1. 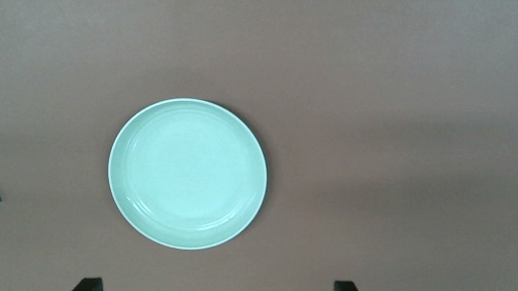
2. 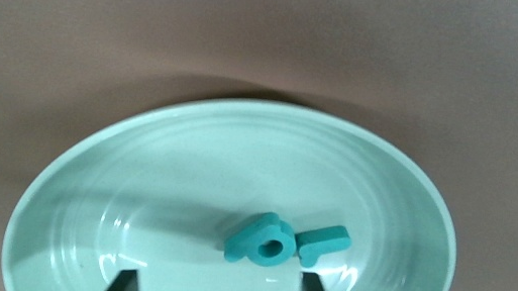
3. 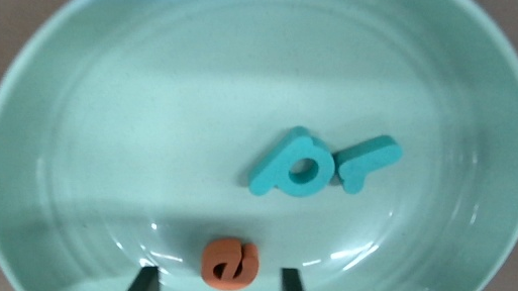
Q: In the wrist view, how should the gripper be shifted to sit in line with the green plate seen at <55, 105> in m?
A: 0.054 metres to the left; 0.077 metres up
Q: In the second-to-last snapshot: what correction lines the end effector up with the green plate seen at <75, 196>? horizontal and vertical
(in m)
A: 0.061 metres to the left; 0.039 metres up
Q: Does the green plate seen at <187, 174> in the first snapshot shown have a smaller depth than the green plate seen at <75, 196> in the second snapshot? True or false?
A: false
